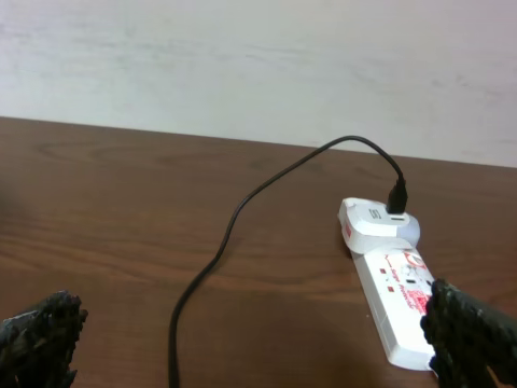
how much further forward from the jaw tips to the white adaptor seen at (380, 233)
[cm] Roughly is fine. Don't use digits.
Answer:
Twenty-one centimetres
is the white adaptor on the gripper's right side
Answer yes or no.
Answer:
Yes
